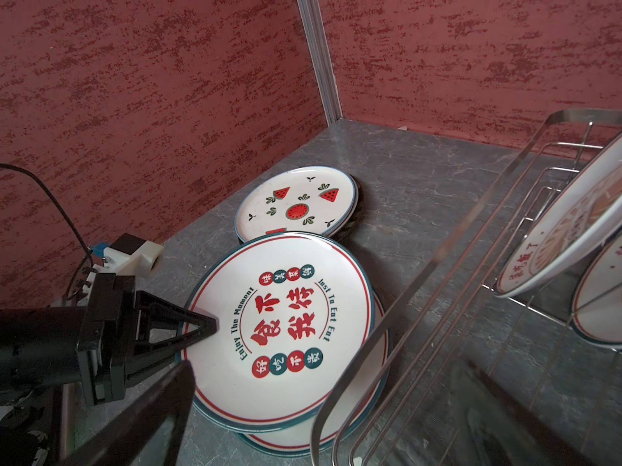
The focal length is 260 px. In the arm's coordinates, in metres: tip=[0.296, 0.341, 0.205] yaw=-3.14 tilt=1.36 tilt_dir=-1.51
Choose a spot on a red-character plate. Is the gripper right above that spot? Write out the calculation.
Red-character plate: at (285, 324)
Going straight down, the gripper lands: below the picture
Gap right in the picture ≈ -0.077 m
Gap up in the picture ≈ 0.117 m
Picture right, in the arm's axes = (cos(yaw), sin(yaw)) = (cos(-3.14), sin(-3.14)) = (-1.000, -0.002)
Picture up, in the arm's axes = (-sin(yaw), cos(yaw)) = (0.002, -1.000)
Move = gap right · picture right + gap up · picture up = -0.077 · (-1.000, -0.002) + 0.117 · (0.002, -1.000) = (0.077, -0.117) m
Target = tip + move = (0.296, 0.341) + (0.077, -0.117) = (0.373, 0.224) m
Distance to move = √(0.077² + (-0.117)²) = 0.140 m
Lined up (within 0.02 m)? 0.140 ≥ 0.02, so no
